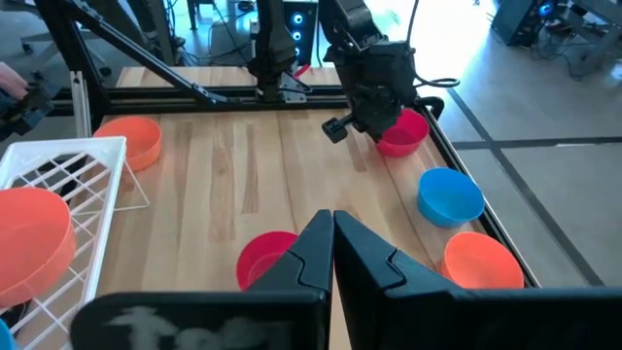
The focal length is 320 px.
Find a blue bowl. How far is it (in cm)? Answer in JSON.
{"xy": [450, 197], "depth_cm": 60.9}
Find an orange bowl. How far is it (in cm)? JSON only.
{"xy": [37, 238], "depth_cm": 31.5}
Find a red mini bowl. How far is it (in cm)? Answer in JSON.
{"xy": [402, 139], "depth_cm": 71.3}
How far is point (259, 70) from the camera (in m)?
0.675
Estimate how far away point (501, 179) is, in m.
1.941
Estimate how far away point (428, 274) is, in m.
0.066
